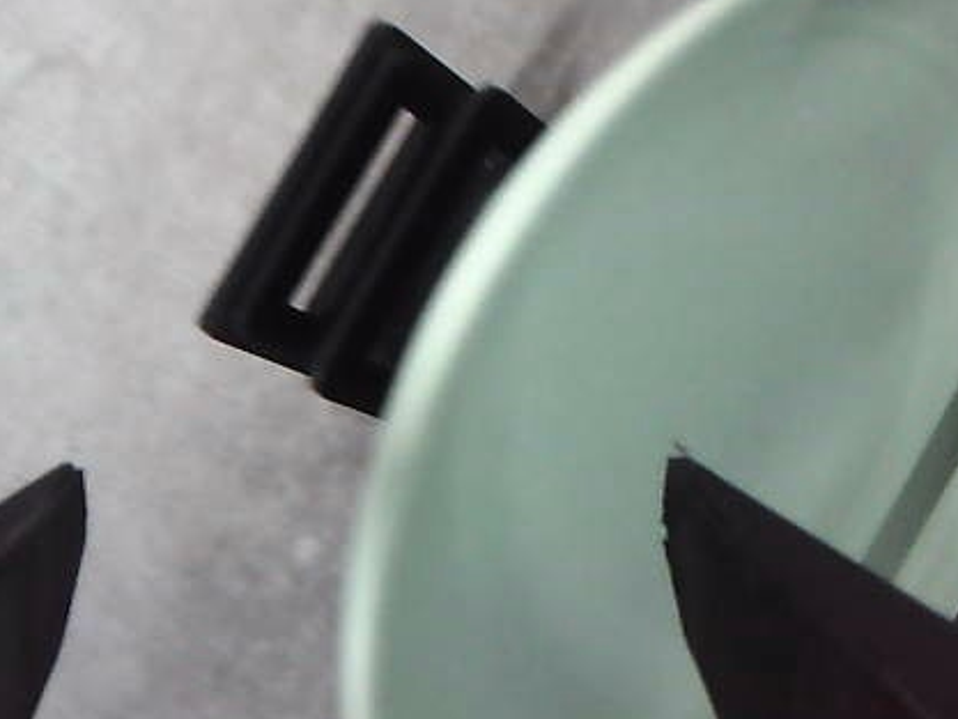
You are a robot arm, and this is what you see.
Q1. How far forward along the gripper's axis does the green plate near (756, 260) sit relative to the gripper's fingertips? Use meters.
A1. Approximately 0.062 meters

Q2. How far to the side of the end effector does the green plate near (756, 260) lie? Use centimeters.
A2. 6.5 centimeters to the right

